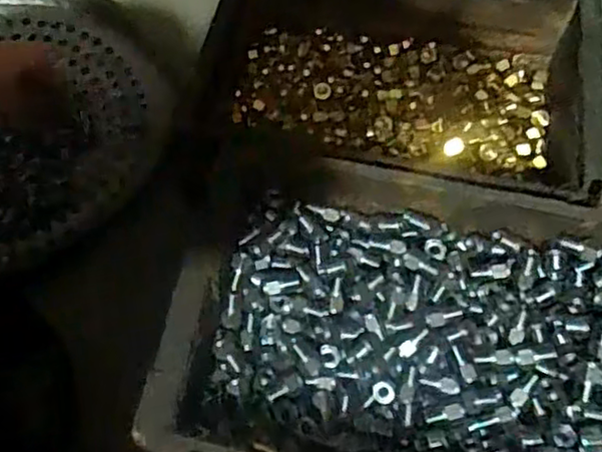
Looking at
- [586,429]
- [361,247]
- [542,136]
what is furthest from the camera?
[542,136]

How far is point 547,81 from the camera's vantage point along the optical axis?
0.72 metres

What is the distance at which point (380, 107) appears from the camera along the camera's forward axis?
0.66m

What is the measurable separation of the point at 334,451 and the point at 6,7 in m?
0.64

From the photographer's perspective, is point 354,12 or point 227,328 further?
point 354,12

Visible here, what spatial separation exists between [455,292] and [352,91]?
0.23 meters

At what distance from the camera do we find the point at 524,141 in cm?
68.7

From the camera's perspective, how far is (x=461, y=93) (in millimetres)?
687

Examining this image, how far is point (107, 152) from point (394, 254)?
337 mm

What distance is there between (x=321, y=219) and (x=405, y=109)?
0.552 feet

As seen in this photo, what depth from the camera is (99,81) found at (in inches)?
30.12

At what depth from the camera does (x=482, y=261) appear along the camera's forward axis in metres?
0.56

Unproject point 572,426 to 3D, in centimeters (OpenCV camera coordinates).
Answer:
(18.3, 13.4, 50.6)

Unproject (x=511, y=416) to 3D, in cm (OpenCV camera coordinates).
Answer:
(15.0, 13.6, 53.1)

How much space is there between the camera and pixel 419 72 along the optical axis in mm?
698

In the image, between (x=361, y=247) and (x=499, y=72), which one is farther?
(x=499, y=72)

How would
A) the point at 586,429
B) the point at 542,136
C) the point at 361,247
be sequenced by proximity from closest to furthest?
the point at 586,429, the point at 361,247, the point at 542,136

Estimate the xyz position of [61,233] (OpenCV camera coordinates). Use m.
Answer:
(-0.251, 0.006, 0.677)

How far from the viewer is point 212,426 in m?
0.49

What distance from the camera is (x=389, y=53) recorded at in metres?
0.71

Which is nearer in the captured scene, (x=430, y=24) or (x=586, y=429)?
(x=586, y=429)

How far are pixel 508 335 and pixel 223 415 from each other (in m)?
0.23

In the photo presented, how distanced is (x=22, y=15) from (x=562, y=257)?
65.0cm
